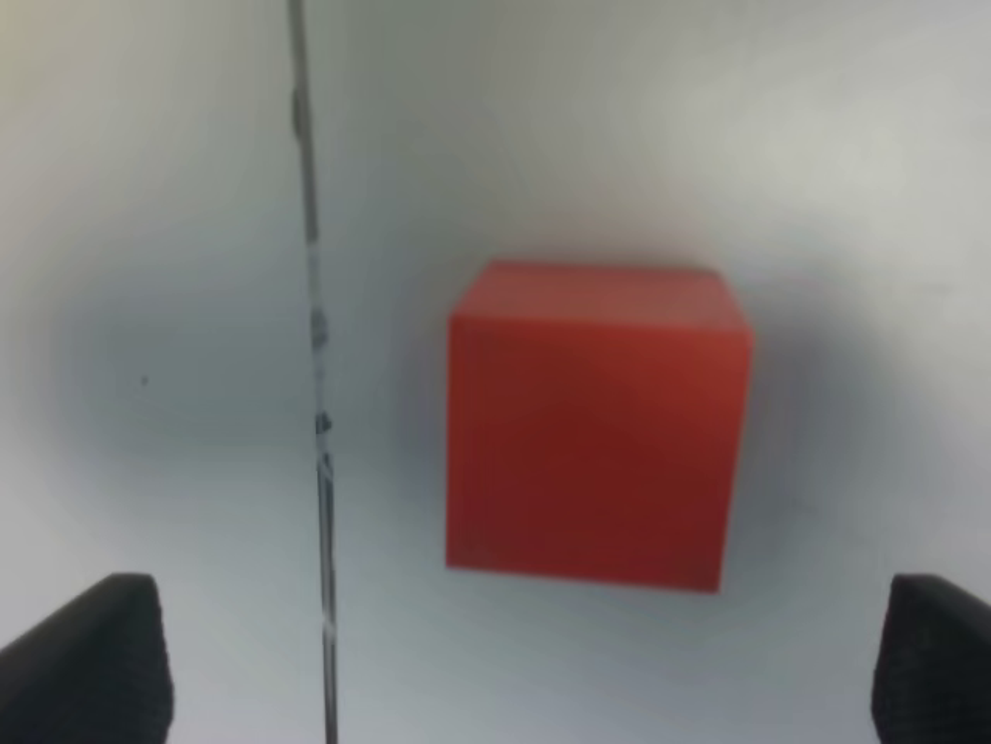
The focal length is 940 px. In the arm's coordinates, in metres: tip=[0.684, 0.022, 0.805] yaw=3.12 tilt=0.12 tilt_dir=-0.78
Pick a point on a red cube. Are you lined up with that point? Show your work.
Red cube: at (596, 427)
Going straight down, the gripper lands at: (533, 566)
Gap right in the image ≈ 0.009 m
Gap up in the image ≈ 0.021 m
Image right, in the arm's axes = (cos(yaw), sin(yaw)) = (cos(3.12), sin(3.12)) = (-1.000, 0.022)
Image up, in the arm's axes = (-sin(yaw), cos(yaw)) = (-0.022, -1.000)
Move = gap right × image right + gap up × image up = 0.009 × (-1.000, 0.022) + 0.021 × (-0.022, -1.000) = (-0.009, -0.021) m
Goal = tip + move = (0.684, 0.022) + (-0.009, -0.021) = (0.675, 0.001) m
Length of the move = √((-0.009)² + (-0.021)²) = 0.023 m
Lined up (within 0.02 m)? 0.023 ≥ 0.02, so no
